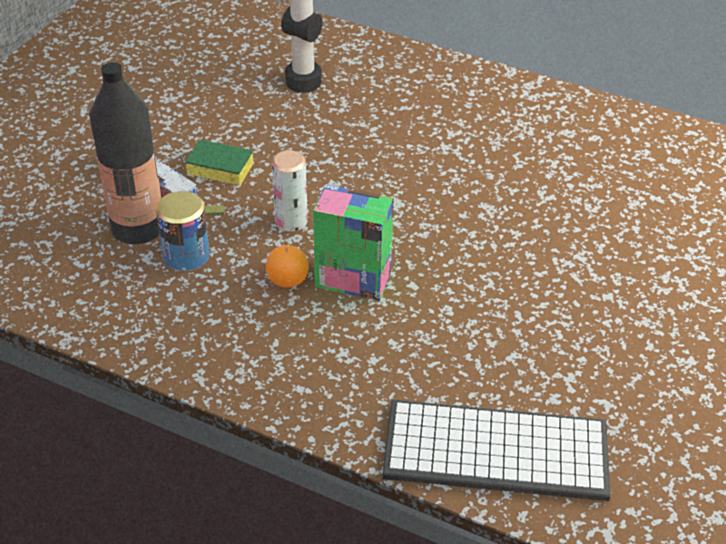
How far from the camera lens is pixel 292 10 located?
6.797 ft

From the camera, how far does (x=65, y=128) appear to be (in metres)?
2.090

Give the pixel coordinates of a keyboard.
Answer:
[497,450]

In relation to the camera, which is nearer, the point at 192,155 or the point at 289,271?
the point at 289,271

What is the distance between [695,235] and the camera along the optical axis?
1.905 metres

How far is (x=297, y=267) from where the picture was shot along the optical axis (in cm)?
176.9

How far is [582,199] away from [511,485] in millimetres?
622

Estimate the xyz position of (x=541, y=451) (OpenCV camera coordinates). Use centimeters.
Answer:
(24.1, 24.2, 156.7)

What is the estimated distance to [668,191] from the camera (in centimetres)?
198.3

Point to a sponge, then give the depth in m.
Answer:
[220,162], 1.977 m

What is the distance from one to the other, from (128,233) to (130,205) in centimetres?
6.1

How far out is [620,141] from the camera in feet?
6.826

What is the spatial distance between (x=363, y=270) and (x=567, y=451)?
414 mm

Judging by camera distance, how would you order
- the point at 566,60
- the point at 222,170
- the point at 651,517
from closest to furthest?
1. the point at 651,517
2. the point at 222,170
3. the point at 566,60

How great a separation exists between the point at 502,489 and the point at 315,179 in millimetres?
694

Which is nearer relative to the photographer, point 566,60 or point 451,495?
point 451,495

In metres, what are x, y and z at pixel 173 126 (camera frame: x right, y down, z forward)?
(-0.343, -0.264, 2.098)

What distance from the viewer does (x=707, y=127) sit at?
2.114 m

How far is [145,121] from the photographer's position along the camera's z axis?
173.8cm
